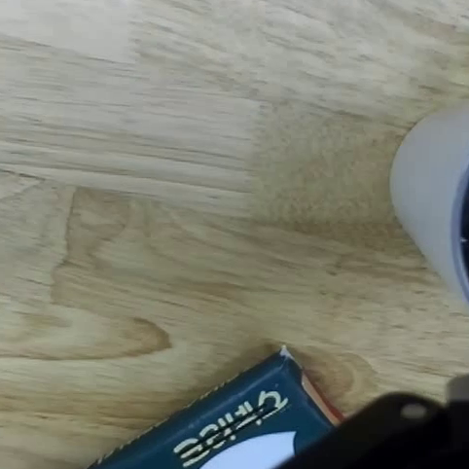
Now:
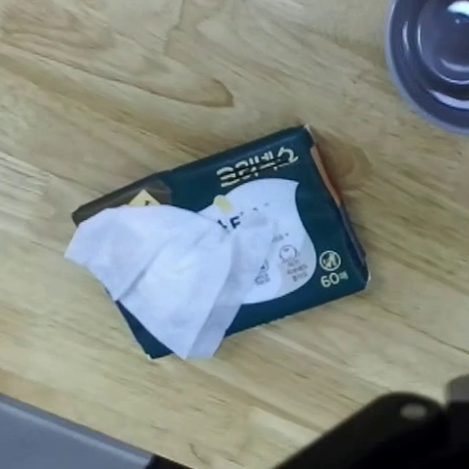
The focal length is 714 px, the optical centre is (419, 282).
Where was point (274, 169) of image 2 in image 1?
[258, 424]
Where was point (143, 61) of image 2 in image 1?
[23, 320]
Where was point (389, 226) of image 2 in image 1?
hidden
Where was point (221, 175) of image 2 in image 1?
[181, 452]
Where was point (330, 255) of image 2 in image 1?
out of view
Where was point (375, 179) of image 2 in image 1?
[384, 387]
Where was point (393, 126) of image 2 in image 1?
[394, 315]
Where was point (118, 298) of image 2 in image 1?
out of view
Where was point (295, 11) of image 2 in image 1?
[233, 202]
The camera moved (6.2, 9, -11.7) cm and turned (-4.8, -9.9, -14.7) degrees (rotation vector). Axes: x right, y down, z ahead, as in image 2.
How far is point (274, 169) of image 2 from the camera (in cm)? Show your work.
Same point in image 1: (258, 424)
Lens distortion: small
Corrected for the turn = (258, 424) rotated by (4.8, 9.9, 14.7) degrees = (362, 332)
Shift in y = 332 - 169 = 163 px
Pixels from centre = 332 - 282 = 50 px
Depth = (focal length × move down - pixels from centre × move ahead) / shift = (714 × 9 - 50 × (-11.7)) / 163 = (6426 - (-585)) / 163 = 7011 / 163 = 43.0 cm
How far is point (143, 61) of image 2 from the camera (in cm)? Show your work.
Same point in image 1: (23, 320)
Lens distortion: small
Corrected for the turn = (23, 320) rotated by (4.8, 9.9, 14.7) degrees = (179, 180)
Shift in y = 180 - 61 = 119 px
Pixels from centre = 180 - 282 = -102 px
Depth = (focal length × move down - pixels from centre × move ahead) / shift = (714 × 9 - (-102) × (-11.7)) / 119 = (6426 - 1193.4) / 119 = 5232.6 / 119 = 44.0 cm
